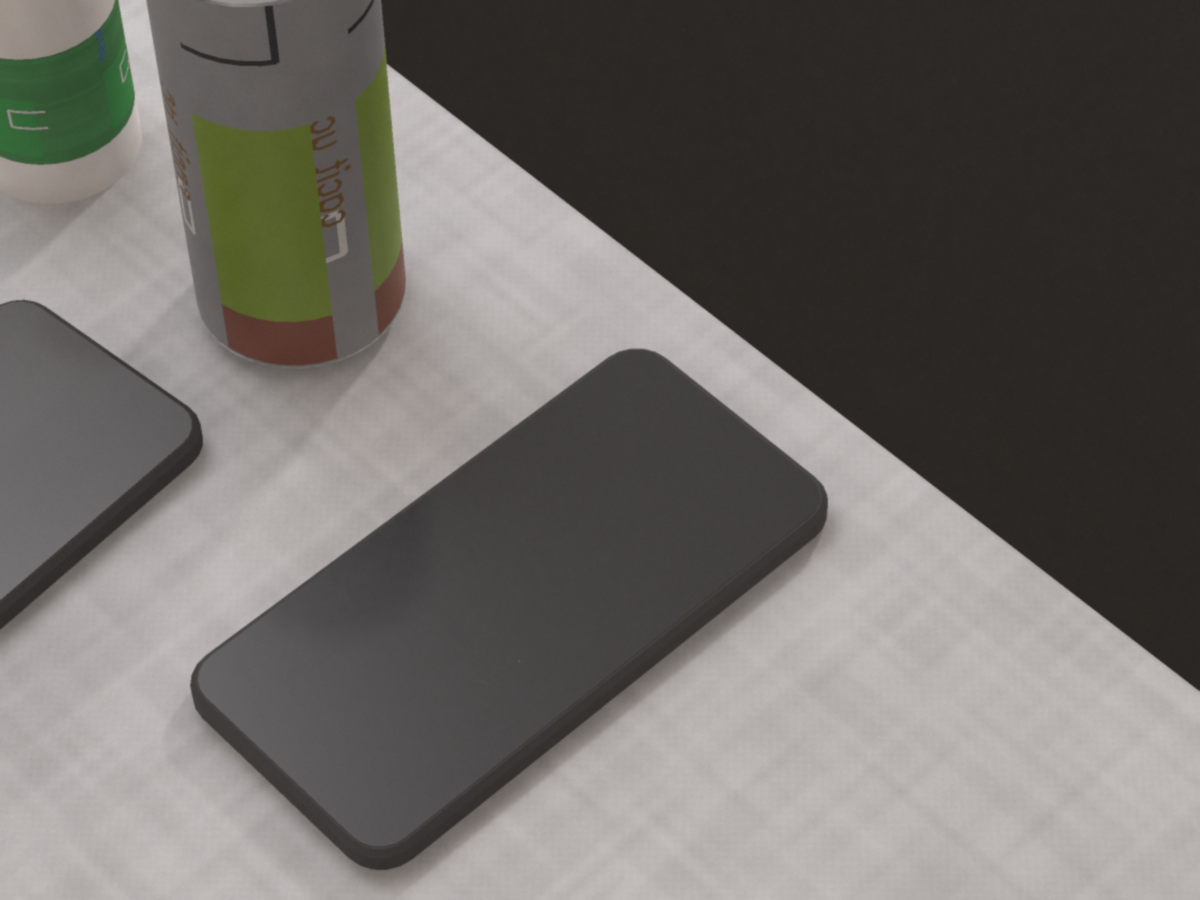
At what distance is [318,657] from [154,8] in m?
0.153

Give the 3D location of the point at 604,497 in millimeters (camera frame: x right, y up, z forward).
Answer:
(1, -11, 795)

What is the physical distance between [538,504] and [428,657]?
0.050 m

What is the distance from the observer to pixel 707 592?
2.551 feet

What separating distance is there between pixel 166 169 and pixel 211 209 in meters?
0.091

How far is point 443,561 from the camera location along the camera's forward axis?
0.784 meters

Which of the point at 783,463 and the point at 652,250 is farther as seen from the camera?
the point at 652,250

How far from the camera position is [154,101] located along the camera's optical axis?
0.888 meters

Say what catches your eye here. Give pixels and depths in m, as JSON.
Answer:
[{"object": "phone", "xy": [506, 606], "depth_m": 0.776}]

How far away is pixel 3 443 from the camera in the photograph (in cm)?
80.7

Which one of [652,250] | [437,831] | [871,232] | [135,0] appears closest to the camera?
[437,831]

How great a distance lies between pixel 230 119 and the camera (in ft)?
2.482

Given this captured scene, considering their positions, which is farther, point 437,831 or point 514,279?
point 514,279

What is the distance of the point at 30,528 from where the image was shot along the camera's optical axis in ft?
2.596

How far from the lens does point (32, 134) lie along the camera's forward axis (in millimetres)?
845

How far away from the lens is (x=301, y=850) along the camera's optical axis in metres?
0.745

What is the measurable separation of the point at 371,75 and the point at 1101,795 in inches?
9.21

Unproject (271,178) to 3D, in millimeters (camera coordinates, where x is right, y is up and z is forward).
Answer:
(-76, 63, 771)
